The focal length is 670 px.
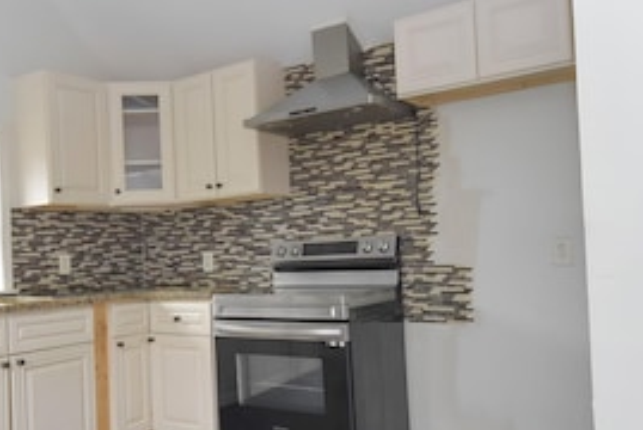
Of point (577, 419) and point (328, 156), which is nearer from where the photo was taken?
point (577, 419)

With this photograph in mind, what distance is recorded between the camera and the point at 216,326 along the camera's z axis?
3395 millimetres

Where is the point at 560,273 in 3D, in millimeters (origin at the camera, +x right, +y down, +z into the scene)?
(1060, 279, 3347)

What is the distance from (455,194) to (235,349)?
4.47 feet

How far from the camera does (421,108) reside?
12.0ft

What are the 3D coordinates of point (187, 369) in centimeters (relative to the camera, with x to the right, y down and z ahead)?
(-73, 83, 347)

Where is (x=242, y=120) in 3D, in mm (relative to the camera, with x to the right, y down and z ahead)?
(-466, -528, 3765)

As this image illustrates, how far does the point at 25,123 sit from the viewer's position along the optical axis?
11.9ft

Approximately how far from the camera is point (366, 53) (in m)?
3.83

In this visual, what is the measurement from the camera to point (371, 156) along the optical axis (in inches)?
150

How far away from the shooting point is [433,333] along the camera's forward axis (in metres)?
3.63

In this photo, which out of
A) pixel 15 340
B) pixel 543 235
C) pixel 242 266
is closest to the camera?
pixel 15 340

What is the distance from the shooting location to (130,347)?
345 centimetres

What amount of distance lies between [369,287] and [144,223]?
1719 mm

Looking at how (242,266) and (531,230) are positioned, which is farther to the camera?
(242,266)

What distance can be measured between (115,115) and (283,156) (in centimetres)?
105

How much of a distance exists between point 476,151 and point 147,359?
2035 mm

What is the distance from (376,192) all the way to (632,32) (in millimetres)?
1882

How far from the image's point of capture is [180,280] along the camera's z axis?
4382mm

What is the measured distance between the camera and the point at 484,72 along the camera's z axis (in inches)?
126

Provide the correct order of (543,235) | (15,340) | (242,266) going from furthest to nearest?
(242,266)
(543,235)
(15,340)

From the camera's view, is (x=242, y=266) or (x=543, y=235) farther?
(x=242, y=266)

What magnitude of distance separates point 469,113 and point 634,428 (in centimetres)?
192
